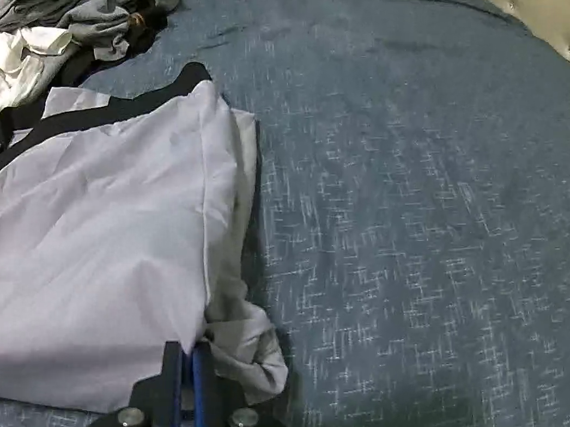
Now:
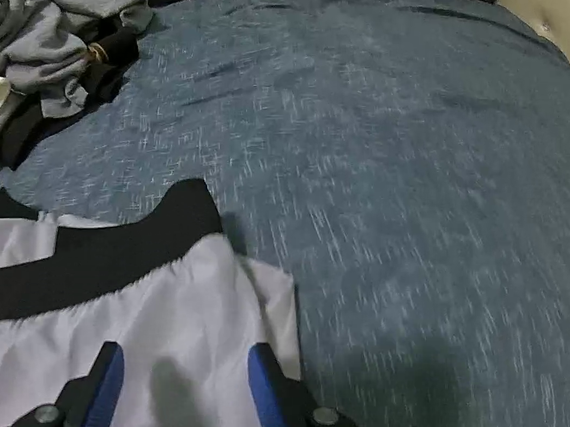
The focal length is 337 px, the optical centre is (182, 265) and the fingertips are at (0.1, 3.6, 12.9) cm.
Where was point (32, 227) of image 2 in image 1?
[94, 93]
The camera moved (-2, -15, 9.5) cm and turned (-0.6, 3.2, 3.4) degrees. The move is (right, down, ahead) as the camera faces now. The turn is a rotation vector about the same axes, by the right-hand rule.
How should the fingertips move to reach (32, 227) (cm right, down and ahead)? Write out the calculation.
In image 1: (94, 93)
Lens distortion: too large to triangulate
Depth by eye ≈ 21.5 cm
Right of the camera ≈ -10.3 cm
Down from the camera ≈ -2.6 cm
Offset = (right, down, depth) - fingertips = (-10.3, -2.6, 21.5) - (0.1, 3.6, 12.9) = (-10.4, -6.2, 8.6) cm
Is that point where the fingertips would close? no
